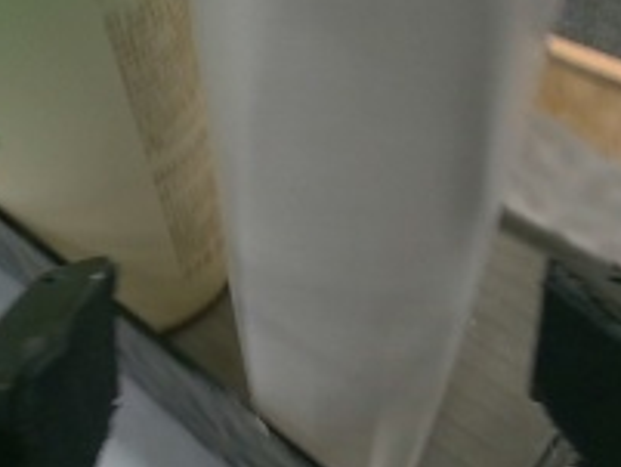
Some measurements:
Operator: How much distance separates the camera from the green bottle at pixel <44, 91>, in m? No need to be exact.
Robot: 0.15m
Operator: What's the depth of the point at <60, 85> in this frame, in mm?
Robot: 150mm
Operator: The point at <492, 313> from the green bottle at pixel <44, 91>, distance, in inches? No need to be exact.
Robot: 7in
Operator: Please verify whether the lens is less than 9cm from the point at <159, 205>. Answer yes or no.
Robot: no
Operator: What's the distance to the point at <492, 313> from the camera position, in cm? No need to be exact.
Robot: 25cm
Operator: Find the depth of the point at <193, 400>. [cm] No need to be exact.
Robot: 18cm
